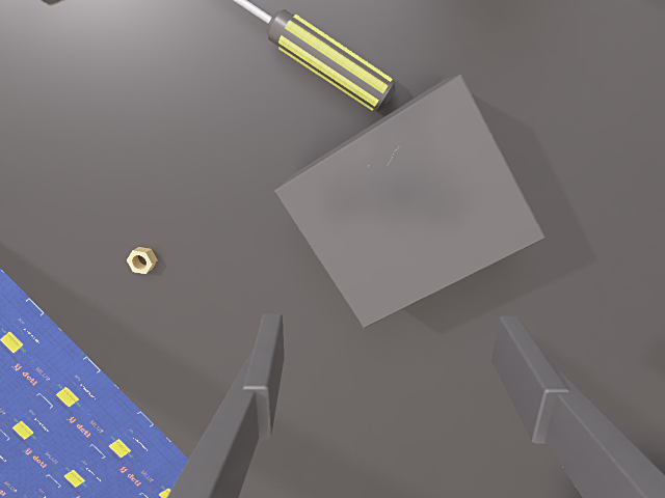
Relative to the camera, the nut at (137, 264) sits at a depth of 12.7 in.
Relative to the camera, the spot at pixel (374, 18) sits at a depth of 10.2 in.
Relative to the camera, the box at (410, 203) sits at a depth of 9.0 in.
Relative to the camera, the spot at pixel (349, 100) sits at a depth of 10.8 in.
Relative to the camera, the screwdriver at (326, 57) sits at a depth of 9.9 in.
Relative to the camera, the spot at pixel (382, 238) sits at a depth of 9.3 in.
